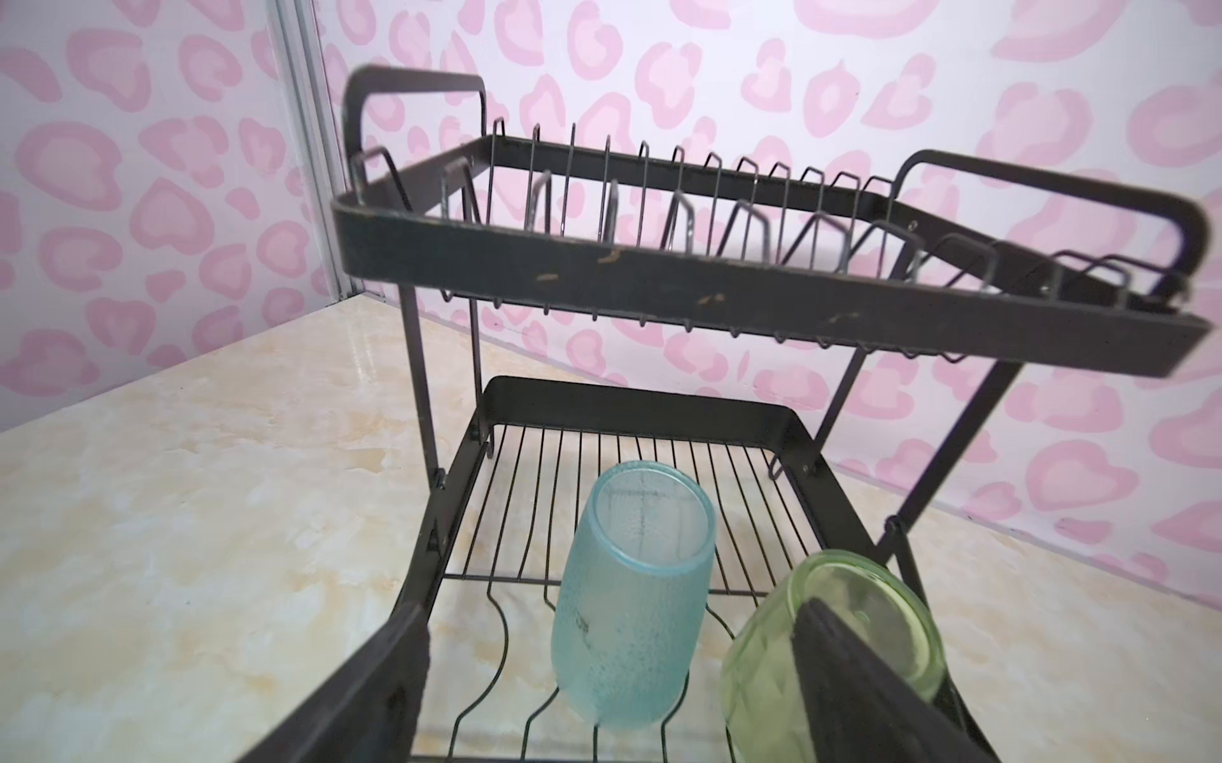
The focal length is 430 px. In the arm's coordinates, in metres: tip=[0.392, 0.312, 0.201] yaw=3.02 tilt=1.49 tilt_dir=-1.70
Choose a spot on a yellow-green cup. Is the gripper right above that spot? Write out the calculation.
Yellow-green cup: pixel (761, 661)
Going straight down, the gripper lands: below the image
Offset right in the image ≈ 0.086 m
Offset up in the image ≈ 0.057 m
Image right, in the arm's axes = (cos(yaw), sin(yaw)) = (cos(3.02), sin(3.02)) = (-0.993, 0.121)
Image up, in the arm's axes = (-sin(yaw), cos(yaw)) = (-0.121, -0.993)
Move = offset right × image right + offset up × image up = 0.086 × (-0.993, 0.121) + 0.057 × (-0.121, -0.993) = (-0.092, -0.046) m
Target = tip + move = (0.392, 0.312) + (-0.092, -0.046) = (0.300, 0.266) m
Length of the move = √((-0.092)² + (-0.046)²) = 0.103 m
Lined up (within 0.02 m)? 0.103 ≥ 0.02, so no
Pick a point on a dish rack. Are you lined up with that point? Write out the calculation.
Dish rack: pixel (761, 285)
Going straight down, the gripper lands: below the image
Offset right in the image ≈ 0.037 m
Offset up in the image ≈ 0.061 m
Image right, in the arm's axes = (cos(yaw), sin(yaw)) = (cos(3.02), sin(3.02)) = (-0.993, 0.121)
Image up, in the arm's axes = (-sin(yaw), cos(yaw)) = (-0.121, -0.993)
Move = offset right × image right + offset up × image up = 0.037 × (-0.993, 0.121) + 0.061 × (-0.121, -0.993) = (-0.044, -0.056) m
Target = tip + move = (0.392, 0.312) + (-0.044, -0.056) = (0.348, 0.256) m
Length of the move = √((-0.044)² + (-0.056)²) = 0.071 m
Lined up (within 0.02 m)? 0.071 ≥ 0.02, so no
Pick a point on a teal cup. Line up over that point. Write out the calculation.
Teal cup: pixel (632, 595)
Going straight down, the gripper lands: below the image
Offset right in the image ≈ 0.016 m
Offset up in the image ≈ 0.052 m
Image right, in the arm's axes = (cos(yaw), sin(yaw)) = (cos(3.02), sin(3.02)) = (-0.993, 0.121)
Image up, in the arm's axes = (-sin(yaw), cos(yaw)) = (-0.121, -0.993)
Move = offset right × image right + offset up × image up = 0.016 × (-0.993, 0.121) + 0.052 × (-0.121, -0.993) = (-0.022, -0.050) m
Target = tip + move = (0.392, 0.312) + (-0.022, -0.050) = (0.370, 0.262) m
Length of the move = √((-0.022)² + (-0.050)²) = 0.055 m
Already lined up (within 0.02 m)? 0.055 ≥ 0.02, so no
